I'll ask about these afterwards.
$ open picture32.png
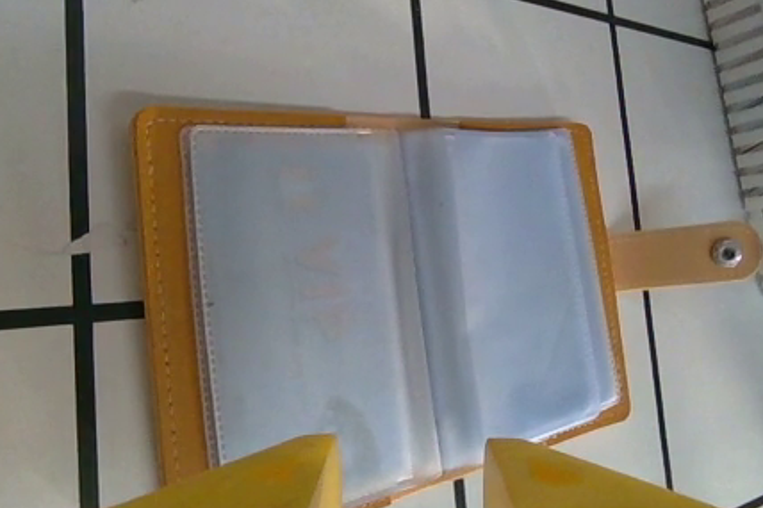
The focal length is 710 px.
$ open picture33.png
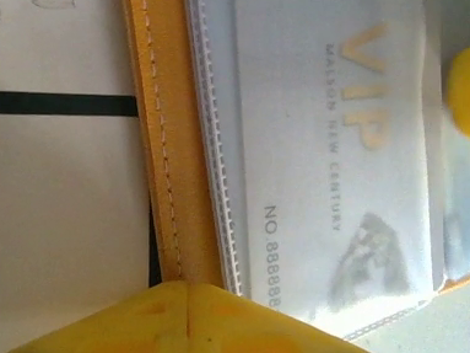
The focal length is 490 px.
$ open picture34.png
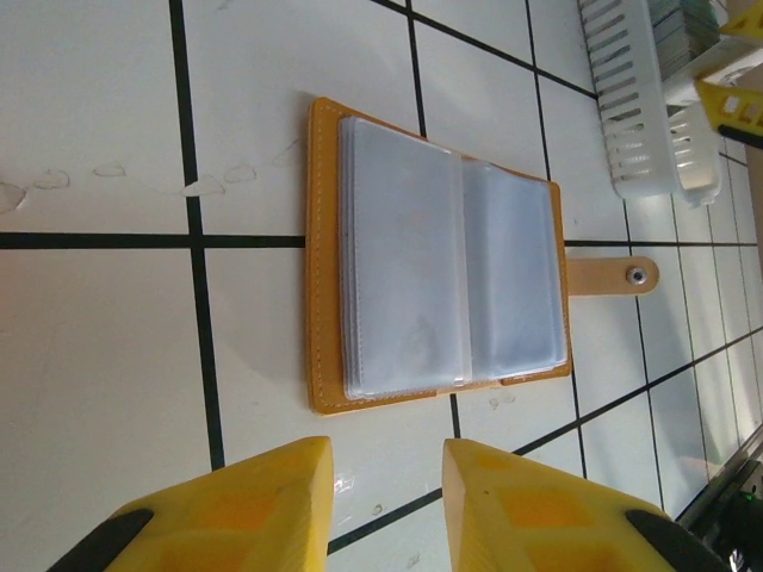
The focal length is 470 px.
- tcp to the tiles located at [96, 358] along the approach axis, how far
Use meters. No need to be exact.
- 0.03 m.
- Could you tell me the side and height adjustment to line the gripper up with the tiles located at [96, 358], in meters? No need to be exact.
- Left by 0.07 m, then up by 0.01 m.
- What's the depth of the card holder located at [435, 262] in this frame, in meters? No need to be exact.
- 0.18 m.
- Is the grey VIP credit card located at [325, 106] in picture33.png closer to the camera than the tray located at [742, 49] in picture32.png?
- Yes.
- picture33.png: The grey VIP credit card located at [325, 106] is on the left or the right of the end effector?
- Right.
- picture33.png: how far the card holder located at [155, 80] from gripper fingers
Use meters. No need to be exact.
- 0.04 m.
